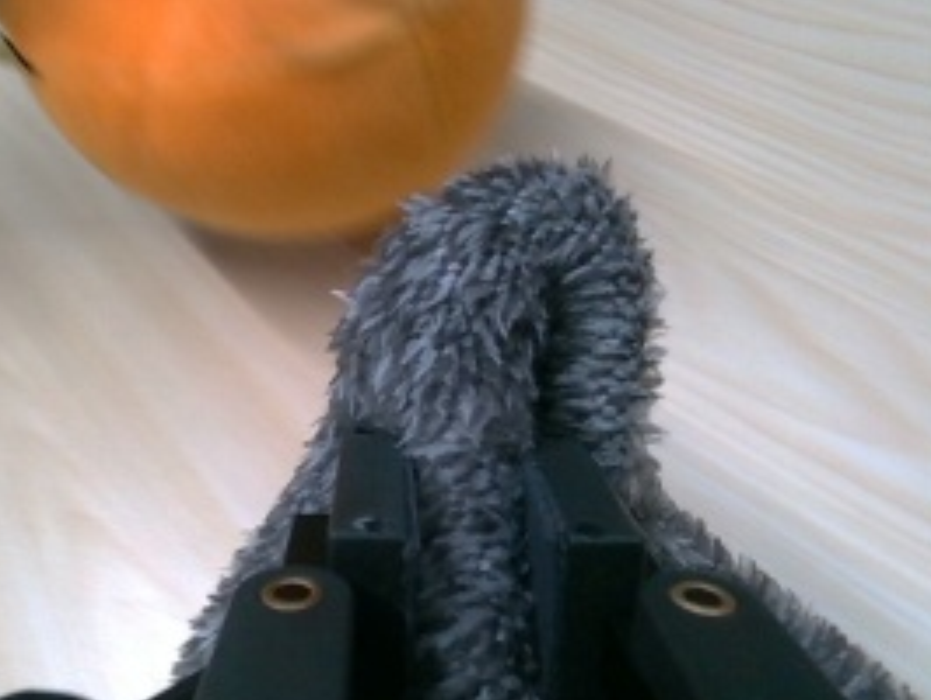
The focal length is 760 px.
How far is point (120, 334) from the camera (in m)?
0.259
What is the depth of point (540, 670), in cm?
7.7
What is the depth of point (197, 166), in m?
0.192
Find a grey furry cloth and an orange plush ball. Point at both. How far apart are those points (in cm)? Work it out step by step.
Grey furry cloth: at (495, 348), depth ≈ 9.4 cm
Orange plush ball: at (278, 110), depth ≈ 17.9 cm
Offset in the image plane ≈ 7.4 cm
Depth offset = 17.9 - 9.4 = 8.5 cm
Total distance = √(offset in the image plane² + depth offset²) = √(7.4² + 8.5²) = 11.3 cm
